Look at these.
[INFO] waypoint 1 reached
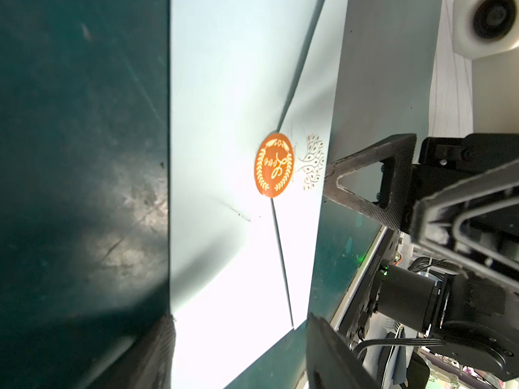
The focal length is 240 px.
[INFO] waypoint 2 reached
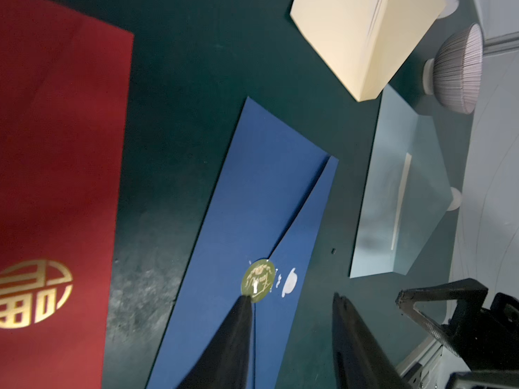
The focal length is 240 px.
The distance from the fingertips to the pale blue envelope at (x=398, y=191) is 11in.
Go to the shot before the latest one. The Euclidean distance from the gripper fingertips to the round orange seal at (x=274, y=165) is 3in.
